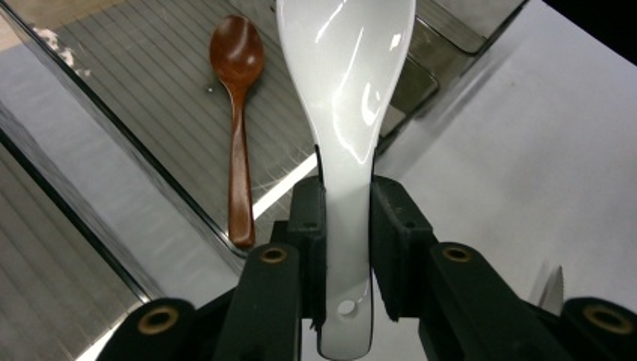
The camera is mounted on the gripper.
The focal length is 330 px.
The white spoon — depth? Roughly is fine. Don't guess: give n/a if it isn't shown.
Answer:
0.09 metres.
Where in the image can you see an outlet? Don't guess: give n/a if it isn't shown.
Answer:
n/a
